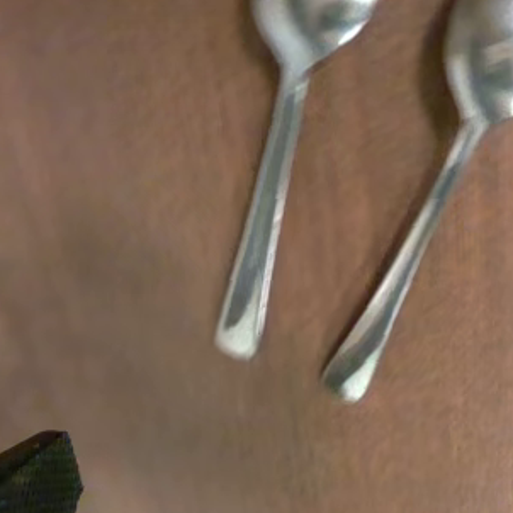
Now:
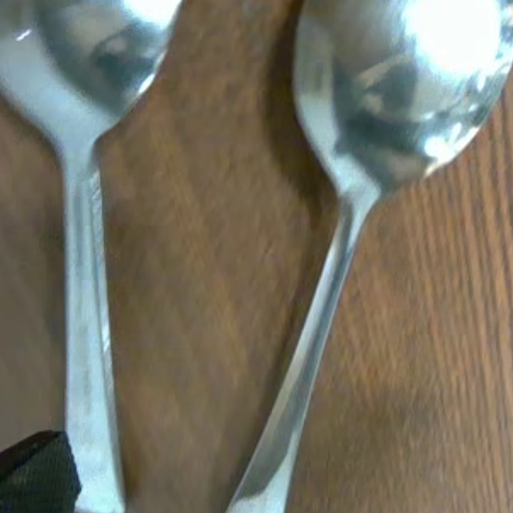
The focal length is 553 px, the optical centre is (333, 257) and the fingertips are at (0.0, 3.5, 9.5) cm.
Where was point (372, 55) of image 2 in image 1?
[501, 30]
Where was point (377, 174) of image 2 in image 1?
[489, 111]
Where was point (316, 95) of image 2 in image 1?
[459, 53]
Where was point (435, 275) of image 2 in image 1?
out of view
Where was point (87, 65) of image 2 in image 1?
[310, 20]
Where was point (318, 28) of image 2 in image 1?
[468, 10]
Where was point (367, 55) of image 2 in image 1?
[498, 30]
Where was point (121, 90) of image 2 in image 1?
[328, 39]
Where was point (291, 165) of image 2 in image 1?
[431, 101]
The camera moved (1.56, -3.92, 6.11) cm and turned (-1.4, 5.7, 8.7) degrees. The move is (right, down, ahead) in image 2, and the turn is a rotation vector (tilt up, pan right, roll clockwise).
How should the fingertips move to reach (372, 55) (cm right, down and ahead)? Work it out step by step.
Match in image 1: (501, 30)
Lens distortion: small
Corrected for the turn = (501, 30) rotated by (1.4, -5.7, -8.7) degrees = (408, 1)
Shift in y = 1 − 55 = -54 px
Pixels from centre = 1 − 257 = -256 px
Depth = (focal length × move down − pixels from centre × move ahead) / shift = (553 × (-3.92) − (-256) × 6.11) / (-54) = (-2167.76 − (-1564.16)) / (-54) = -603.6 / (-54) = 11.2 cm
Right of the camera = (x − centre x) × depth / focal length = (372 − 333) × 11.2 / 553 = 0.8 cm
Down from the camera = (y − centre y) × depth / focal length = (55 − 257) × 11.2 / 553 = -4.1 cm
Offset = (right, down, depth) − fingertips = (0.8, -4.1, 11.2) − (0.0, 3.5, 9.5) = (0.8, -7.6, 1.7) cm
Between the fingers? no
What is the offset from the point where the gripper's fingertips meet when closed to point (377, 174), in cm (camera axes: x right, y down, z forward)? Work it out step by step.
Match in image 1: (489, 111)
Lens distortion: small
Corrected for the turn = (489, 111) rotated by (1.4, -5.7, -8.7) degrees = (408, 82)
Shift in y = 82 − 174 = -92 px
Pixels from centre = 82 − 257 = -175 px
Depth = (focal length × move down − pixels from centre × move ahead) / shift = (553 × (-3.92) − (-175) × 6.11) / (-92) = (-2167.76 − (-1069.25)) / (-92) = -1098.51 / (-92) = 11.9 cm
Right of the camera = (x − centre x) × depth / focal length = (377 − 333) × 11.9 / 553 = 0.9 cm
Down from the camera = (y − centre y) × depth / focal length = (174 − 257) × 11.9 / 553 = -1.8 cm
Offset = (right, down, depth) − fingertips = (0.9, -1.8, 11.9) − (0.0, 3.5, 9.5) = (0.9, -5.3, 2.4) cm
Between the fingers? no
